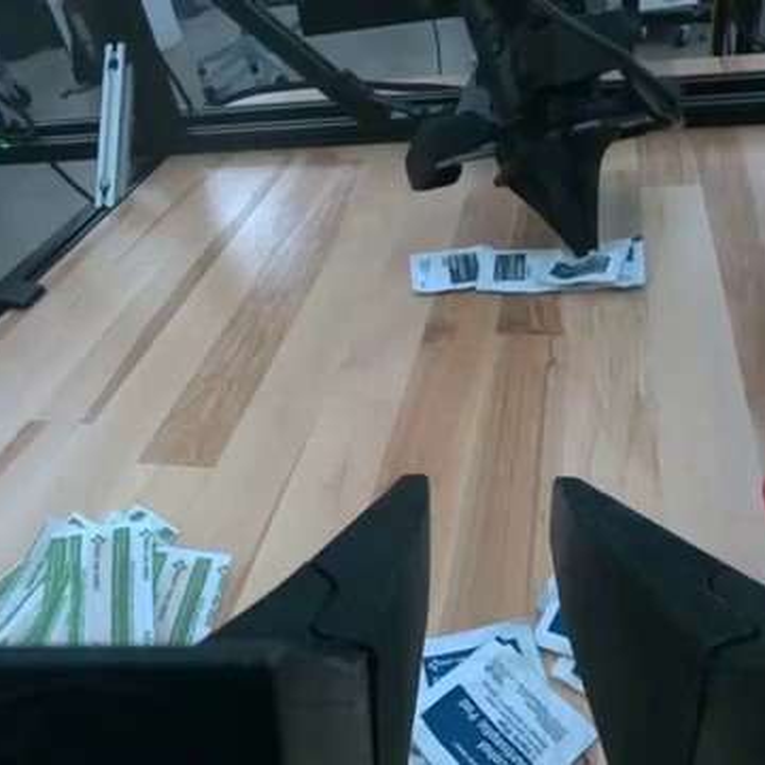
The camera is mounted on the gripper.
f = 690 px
In the gripper's frame, what is the left/right and up/down move toward the white packet @ (494,719) in cm? -> To center the white packet @ (494,719) on the tool axis, the gripper moves 1.3 centimetres to the right and 13.5 centimetres down.
how far do the fingers have to go forward to get to the white packet @ (494,719)
Use cm. -> Along where the gripper points, the separation between its tips and the white packet @ (494,719) is 8.4 centimetres.
